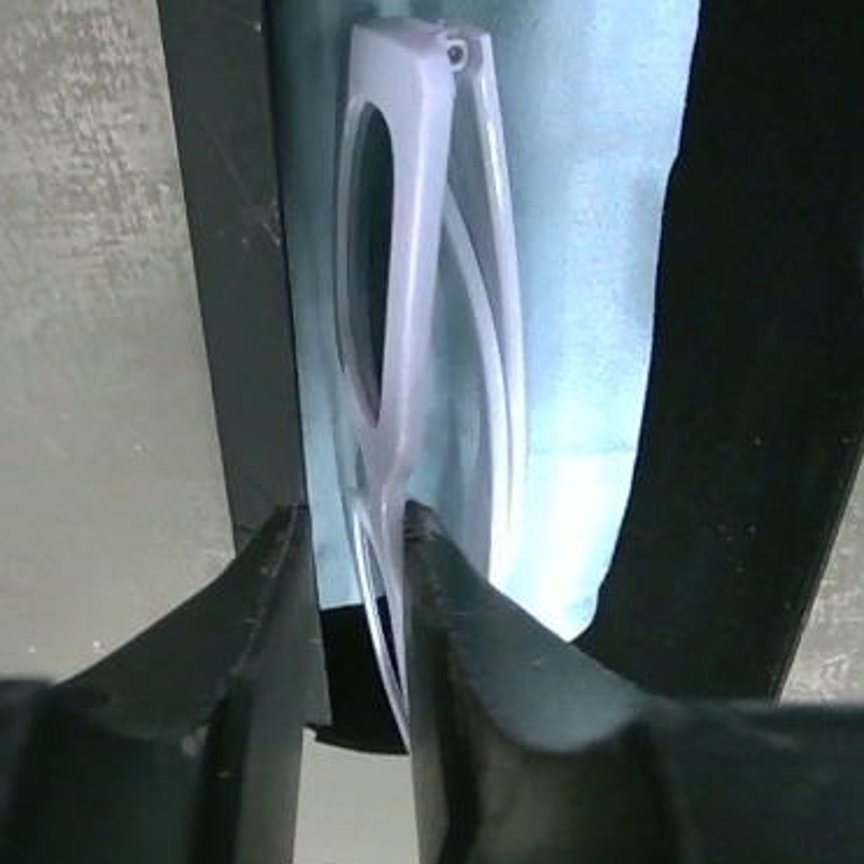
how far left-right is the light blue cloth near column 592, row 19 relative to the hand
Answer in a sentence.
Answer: I need to move sideways to line up with the light blue cloth, and the move is 3 centimetres to the right.
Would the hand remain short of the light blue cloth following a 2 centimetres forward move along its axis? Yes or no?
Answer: yes
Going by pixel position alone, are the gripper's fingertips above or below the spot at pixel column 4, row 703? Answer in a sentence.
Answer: The gripper's fingertips appear above the spot at pixel column 4, row 703 in the photo.
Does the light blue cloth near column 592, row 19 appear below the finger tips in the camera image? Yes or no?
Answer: No.
